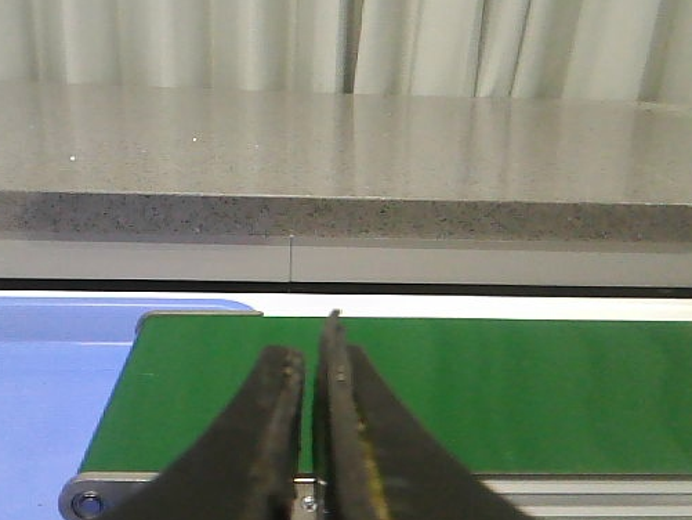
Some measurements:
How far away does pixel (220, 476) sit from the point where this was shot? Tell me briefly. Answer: Roughly 7.4cm.
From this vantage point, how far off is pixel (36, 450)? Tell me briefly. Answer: It's about 41.0cm away.
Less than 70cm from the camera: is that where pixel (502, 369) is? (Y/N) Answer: Y.
